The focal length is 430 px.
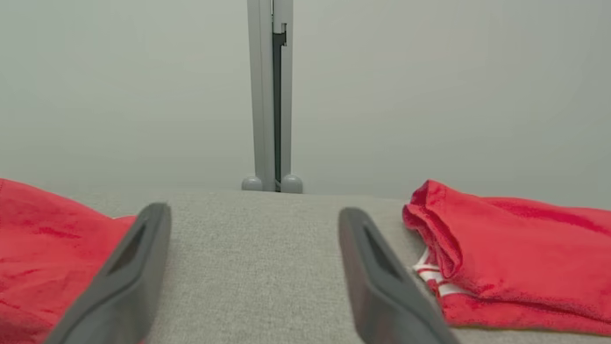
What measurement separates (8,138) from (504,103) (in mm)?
867

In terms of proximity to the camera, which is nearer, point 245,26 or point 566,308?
point 566,308

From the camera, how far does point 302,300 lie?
0.291m

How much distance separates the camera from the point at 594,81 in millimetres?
650

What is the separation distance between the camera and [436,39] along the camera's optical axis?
64.4 centimetres

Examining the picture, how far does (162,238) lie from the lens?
0.307 ft

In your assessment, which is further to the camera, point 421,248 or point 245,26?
point 245,26

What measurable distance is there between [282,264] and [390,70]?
42.9cm

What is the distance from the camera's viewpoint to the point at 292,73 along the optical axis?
0.679m

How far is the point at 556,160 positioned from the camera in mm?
700

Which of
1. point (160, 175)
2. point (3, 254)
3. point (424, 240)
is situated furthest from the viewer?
point (160, 175)

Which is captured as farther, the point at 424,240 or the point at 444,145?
the point at 444,145

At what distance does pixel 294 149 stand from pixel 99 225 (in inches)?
18.89

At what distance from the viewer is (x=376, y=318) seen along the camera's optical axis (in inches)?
3.24

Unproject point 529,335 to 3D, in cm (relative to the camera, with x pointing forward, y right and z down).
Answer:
(27.4, 13.9, 10.2)

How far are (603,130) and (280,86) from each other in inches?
19.20

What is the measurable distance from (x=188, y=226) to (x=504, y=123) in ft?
1.715

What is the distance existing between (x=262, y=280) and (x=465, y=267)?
137 mm

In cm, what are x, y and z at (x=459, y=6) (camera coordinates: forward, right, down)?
(62.4, 21.0, -22.8)

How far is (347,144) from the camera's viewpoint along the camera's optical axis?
2.362ft

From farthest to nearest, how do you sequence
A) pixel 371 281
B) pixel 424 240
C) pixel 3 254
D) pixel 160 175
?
pixel 160 175 > pixel 424 240 > pixel 3 254 > pixel 371 281

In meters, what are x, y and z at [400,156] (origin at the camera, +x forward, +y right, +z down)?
(0.721, 0.152, -0.025)

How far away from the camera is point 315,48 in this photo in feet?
2.167
